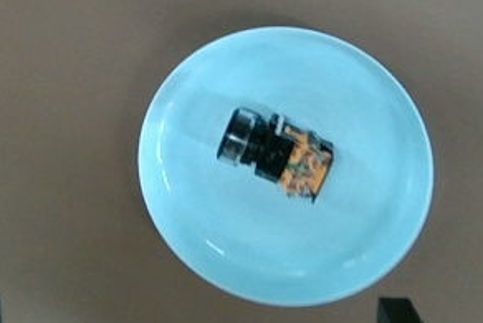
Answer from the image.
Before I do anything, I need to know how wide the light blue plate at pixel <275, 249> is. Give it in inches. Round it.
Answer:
The physical width of the light blue plate at pixel <275, 249> comes out to 7 inches.
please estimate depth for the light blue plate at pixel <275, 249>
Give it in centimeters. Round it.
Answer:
The light blue plate at pixel <275, 249> lies at roughly 43 centimeters from the camera.
